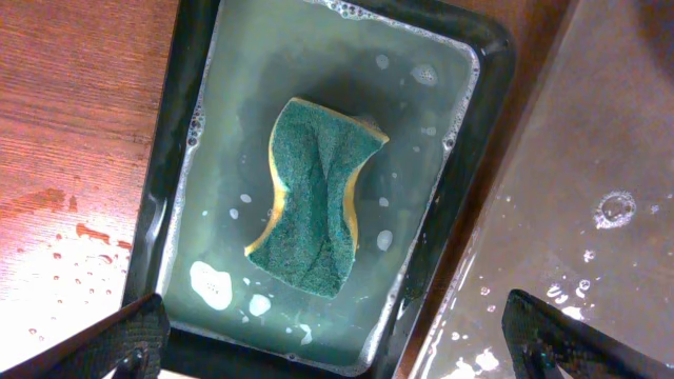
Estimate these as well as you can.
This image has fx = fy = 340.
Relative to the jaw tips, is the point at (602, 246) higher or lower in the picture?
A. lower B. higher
B
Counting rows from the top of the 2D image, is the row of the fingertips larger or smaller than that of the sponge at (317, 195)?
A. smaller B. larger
B
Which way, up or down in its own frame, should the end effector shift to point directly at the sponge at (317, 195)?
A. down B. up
A
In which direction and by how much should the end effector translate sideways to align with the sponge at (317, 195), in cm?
left: 1.2 centimetres
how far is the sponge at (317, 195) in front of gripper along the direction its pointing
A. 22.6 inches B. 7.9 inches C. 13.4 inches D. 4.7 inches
D
